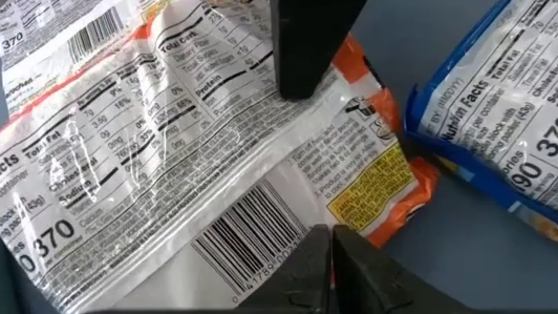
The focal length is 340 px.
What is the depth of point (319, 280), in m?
0.07
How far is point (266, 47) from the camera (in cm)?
12.5
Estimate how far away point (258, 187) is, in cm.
10.8
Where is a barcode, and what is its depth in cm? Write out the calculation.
Position in the image: (244, 243)
Endpoints: (216, 271), (286, 206)
Span in pixels = sqrt((286 - 216)**2 + (271 - 206)**2) = 96 px
True span ~ 2.9 cm
Distance from the camera = focal length * true span / span in pixels = 340 * 2.9 / 96 = 10.3 cm
